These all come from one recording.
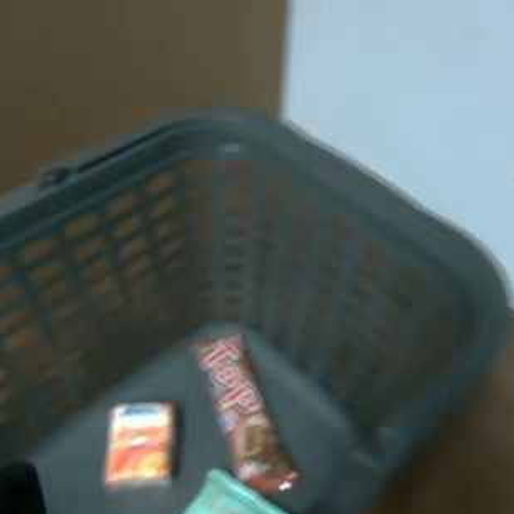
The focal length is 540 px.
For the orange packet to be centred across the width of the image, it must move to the right.
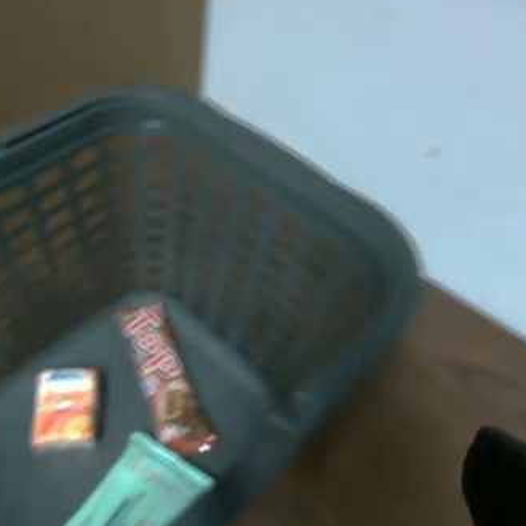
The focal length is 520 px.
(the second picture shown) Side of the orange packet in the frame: left.
